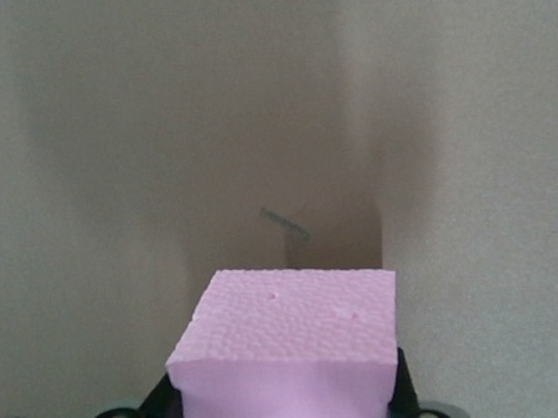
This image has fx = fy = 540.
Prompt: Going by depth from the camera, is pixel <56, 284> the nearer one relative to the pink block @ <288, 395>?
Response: no

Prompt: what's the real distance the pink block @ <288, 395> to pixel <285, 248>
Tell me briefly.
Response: It comes to 3.2 inches.

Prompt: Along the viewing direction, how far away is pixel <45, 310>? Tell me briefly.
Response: Roughly 8.8 inches from the viewpoint.

